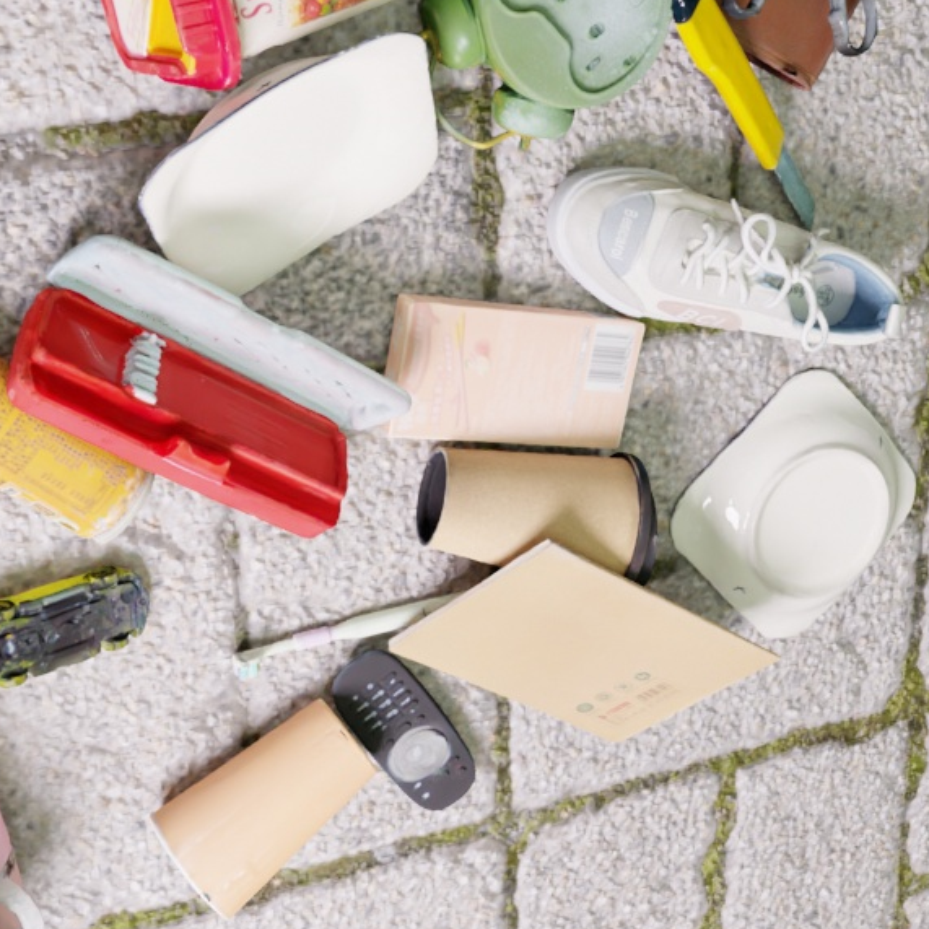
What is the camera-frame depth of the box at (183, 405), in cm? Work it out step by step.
Edges: (27, 310), (347, 482)
Actual size across the line of sight ≈ 19.3 cm
Size in the image = √((347 - 27)² + (482 - 310)²) = 363 px
Focal length ≈ 1490 px
Depth = focal length · actual size / size in the image = 1490 · 19.3 / 363 = 79.2 cm
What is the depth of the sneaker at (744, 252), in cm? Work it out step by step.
Edges: (549, 202), (894, 336)
Actual size across the line of sight ≈ 22.5 cm
Size in the image = √((894 - 549)² + (336 - 202)²) = 370 px
Depth = focal length · actual size / size in the image = 1490 · 22.5 / 370 = 90.6 cm
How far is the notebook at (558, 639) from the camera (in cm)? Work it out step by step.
Edges: (389, 641), (775, 661)
Actual size across the line of sight ≈ 24.3 cm
Size in the image = √((775 - 389)² + (661 - 641)²) = 387 px
Depth = focal length · actual size / size in the image = 1490 · 24.3 / 387 = 93.6 cm
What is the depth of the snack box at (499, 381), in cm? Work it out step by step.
Edges: (385, 364), (632, 390)
Actual size across the line of sight ≈ 15.0 cm
Size in the image = √((632 - 385)² + (390 - 364)²) = 248 px
Depth = focal length · actual size / size in the image = 1490 · 15.0 / 248 = 90.1 cm
